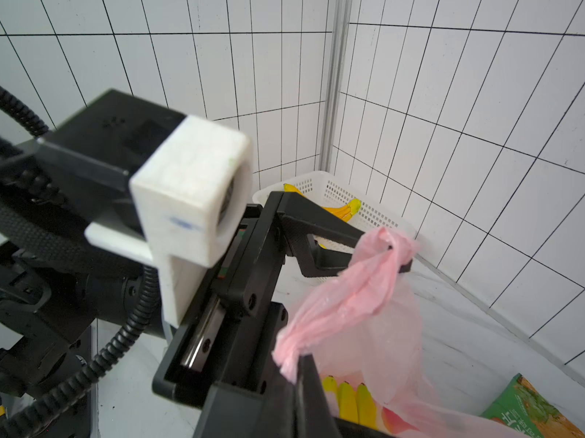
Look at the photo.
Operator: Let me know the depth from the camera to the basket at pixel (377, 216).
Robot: About 717 mm
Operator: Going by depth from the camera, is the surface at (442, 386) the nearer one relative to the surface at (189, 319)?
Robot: No
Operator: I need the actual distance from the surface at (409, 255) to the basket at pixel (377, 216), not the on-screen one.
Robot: About 645 mm
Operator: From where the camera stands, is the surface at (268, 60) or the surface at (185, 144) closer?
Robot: The surface at (185, 144)
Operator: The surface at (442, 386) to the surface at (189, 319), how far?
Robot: About 482 mm
